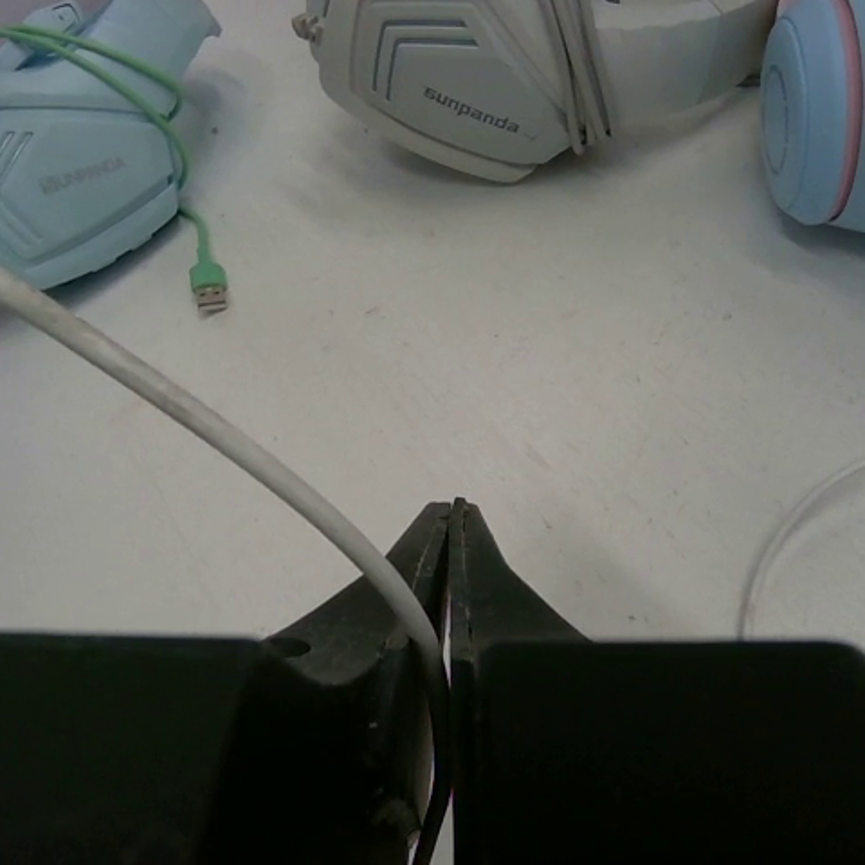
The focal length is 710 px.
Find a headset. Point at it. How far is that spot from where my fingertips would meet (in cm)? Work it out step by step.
Where the fingertips would meet: at (450, 521), depth ≈ 14.9 cm
Headset: at (485, 85), depth ≈ 25.4 cm
Forward = object depth − fingertip depth = 25.4 − 14.9 = 10.5 cm
Right of the fingertips ≈ 0.8 cm
Down from the fingertips ≈ -14.6 cm
Straight-line distance = √(forward² + right² + down²) = √(10.5² + 0.8² + (-14.6)²) = 18.0 cm
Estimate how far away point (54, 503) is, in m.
0.285
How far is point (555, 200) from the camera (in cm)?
29.5
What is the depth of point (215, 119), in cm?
40.9
